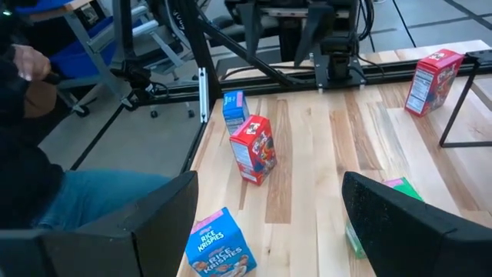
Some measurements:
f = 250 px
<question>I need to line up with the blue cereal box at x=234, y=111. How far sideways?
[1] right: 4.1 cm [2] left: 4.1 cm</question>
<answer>[2]</answer>
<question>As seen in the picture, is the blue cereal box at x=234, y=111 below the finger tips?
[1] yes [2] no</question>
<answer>[2]</answer>
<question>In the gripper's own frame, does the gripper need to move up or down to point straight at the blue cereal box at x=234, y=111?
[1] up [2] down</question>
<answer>[2]</answer>
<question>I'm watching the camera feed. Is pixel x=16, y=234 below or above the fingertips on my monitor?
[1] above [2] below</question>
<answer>[2]</answer>
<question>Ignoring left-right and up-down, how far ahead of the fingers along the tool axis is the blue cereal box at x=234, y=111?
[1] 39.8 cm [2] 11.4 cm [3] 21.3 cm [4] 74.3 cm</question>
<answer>[1]</answer>
